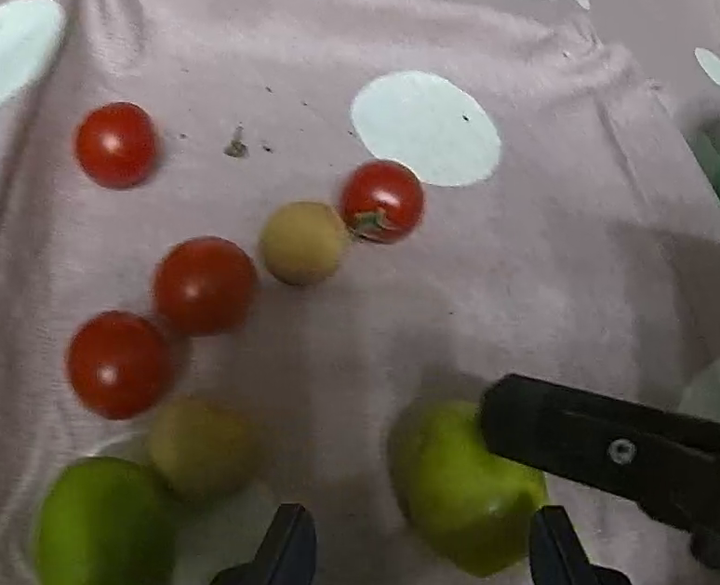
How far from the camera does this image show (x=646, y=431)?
94mm

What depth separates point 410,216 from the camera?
7.24 inches

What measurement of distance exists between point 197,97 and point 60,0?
7.4cm

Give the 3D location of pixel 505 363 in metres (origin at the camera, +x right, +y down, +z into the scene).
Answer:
(0.047, 0.023, 0.181)

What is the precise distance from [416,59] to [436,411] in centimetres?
17.9

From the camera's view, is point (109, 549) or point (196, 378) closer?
point (109, 549)

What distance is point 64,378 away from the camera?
0.463 feet

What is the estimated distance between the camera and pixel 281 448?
14.8 cm

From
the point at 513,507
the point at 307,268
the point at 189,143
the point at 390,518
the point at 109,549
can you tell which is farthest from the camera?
the point at 189,143

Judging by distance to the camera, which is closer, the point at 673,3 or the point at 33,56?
the point at 33,56

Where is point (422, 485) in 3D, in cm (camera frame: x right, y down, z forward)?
(1.5, 4.7, 13.3)

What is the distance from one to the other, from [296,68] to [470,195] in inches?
3.74

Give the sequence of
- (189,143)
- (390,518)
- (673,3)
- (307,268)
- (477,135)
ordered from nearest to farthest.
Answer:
(390,518), (307,268), (189,143), (477,135), (673,3)

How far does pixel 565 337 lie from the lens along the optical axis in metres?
0.191

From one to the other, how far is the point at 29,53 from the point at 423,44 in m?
0.172

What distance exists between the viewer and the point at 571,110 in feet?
0.841

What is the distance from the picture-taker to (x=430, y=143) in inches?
9.11

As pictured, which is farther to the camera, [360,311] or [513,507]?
[360,311]

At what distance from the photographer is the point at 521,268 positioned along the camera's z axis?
8.04 inches

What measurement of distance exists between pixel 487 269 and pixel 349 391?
72 mm

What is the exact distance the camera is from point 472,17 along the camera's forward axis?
24.9 centimetres

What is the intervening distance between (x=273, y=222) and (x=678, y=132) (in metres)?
0.202

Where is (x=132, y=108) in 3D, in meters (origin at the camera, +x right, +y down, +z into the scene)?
(-0.076, -0.062, 0.173)
